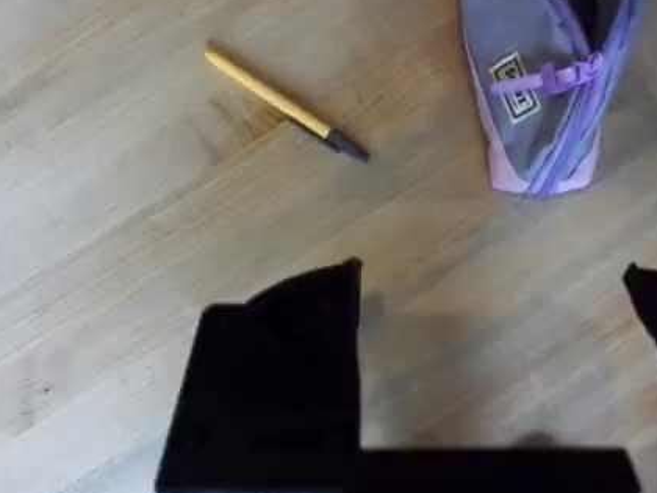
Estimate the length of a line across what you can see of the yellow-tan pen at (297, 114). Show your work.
Real size ~ 14.4 cm
Endpoints: (205, 53), (365, 160)
Size in the image = sqrt((365 - 205)**2 + (160 - 53)**2) = 192 px
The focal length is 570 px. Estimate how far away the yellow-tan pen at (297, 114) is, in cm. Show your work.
Depth = focal length * real size / size in the image = 570 * 14.4 / 192 = 42.8 cm
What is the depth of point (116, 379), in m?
0.393
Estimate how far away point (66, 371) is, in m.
0.395
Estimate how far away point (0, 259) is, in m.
0.410
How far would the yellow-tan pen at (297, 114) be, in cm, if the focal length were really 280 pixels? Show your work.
Depth = focal length * real size / size in the image = 280 * 14.4 / 192 = 21.0 cm
